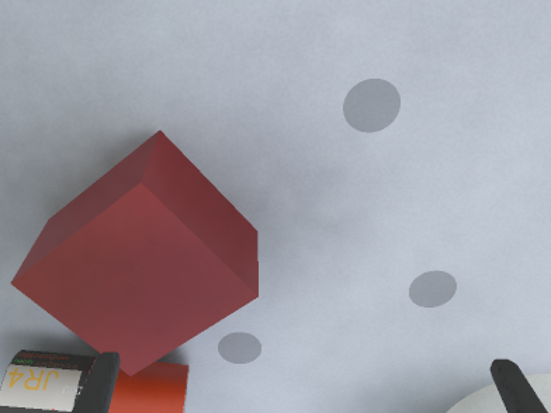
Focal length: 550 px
camera to the battery located at (56,388) longer than camera to pixel (165,188)?
Answer:
yep
What's the camera's distance to the block located at (144,257), in inches?
Answer:
4.6 inches
At what distance from the camera does pixel (48,333) appear, in inches?
Answer:
6.4 inches
Range to pixel (238,410), in inches?
Answer:
7.2 inches
How much distance separates the camera from pixel (271,320), in inches?
Answer:
6.4 inches
depth from camera for pixel (352,84)
Use inches.
Answer:
5.0 inches
Pick the nearer of pixel (222,48) and pixel (435,229).
Answer:
pixel (222,48)
